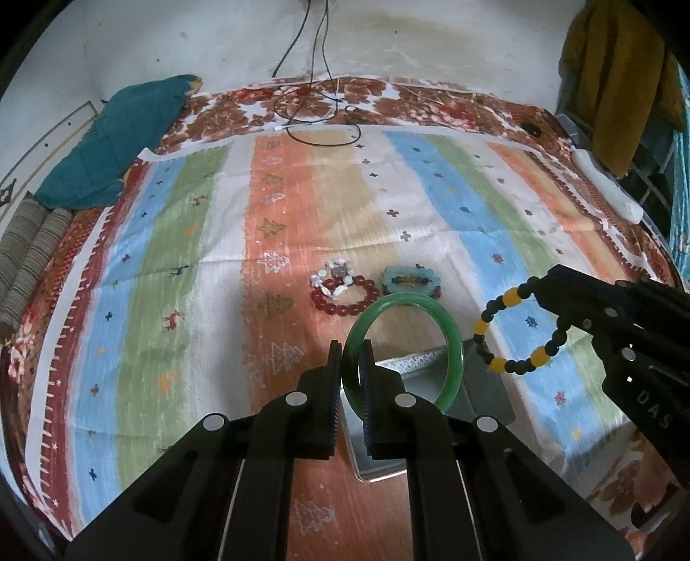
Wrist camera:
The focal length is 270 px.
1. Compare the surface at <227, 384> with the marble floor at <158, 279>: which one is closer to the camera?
not in view
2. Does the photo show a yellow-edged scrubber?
no
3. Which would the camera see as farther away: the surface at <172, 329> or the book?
no book in this image
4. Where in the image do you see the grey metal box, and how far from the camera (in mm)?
<483, 406>, 216 millimetres
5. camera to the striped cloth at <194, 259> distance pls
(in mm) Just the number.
329
